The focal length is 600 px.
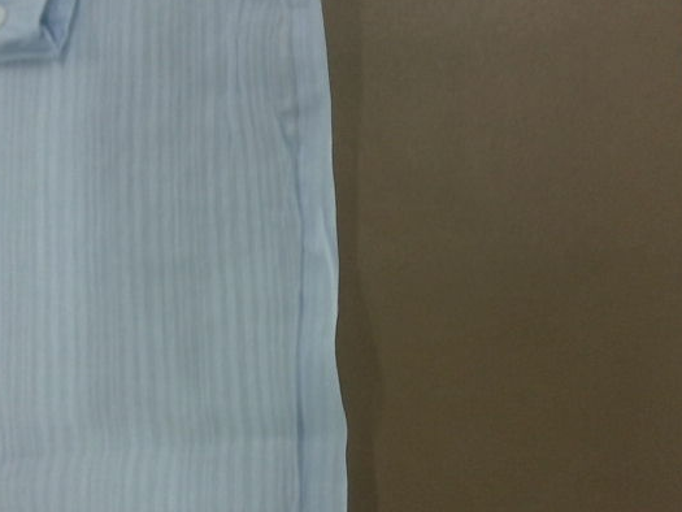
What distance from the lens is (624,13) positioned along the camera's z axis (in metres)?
0.205

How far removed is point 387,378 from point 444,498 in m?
0.043

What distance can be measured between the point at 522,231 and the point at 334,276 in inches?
2.56

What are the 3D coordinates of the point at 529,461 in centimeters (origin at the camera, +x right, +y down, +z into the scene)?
(6.1, 6.7, 19.8)

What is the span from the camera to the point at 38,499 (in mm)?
214

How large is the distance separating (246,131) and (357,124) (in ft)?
0.133

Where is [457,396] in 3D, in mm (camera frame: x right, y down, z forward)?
(39, 47, 202)

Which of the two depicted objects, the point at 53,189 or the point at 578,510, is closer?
the point at 578,510

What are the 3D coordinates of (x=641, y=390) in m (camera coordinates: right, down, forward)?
(0.096, 0.043, 0.196)

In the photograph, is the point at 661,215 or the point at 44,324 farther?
the point at 44,324

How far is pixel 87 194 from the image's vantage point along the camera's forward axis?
22.1 cm

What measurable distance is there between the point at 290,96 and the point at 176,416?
0.396ft

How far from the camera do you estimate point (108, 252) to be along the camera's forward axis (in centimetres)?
21.8

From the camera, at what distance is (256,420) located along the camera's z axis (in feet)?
0.683

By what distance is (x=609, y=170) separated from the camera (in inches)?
7.94

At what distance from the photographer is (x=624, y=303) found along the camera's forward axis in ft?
0.650

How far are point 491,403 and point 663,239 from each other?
0.077 m

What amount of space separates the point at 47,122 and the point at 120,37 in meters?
0.043

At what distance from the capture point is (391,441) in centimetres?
20.3

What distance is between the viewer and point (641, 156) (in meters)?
0.201
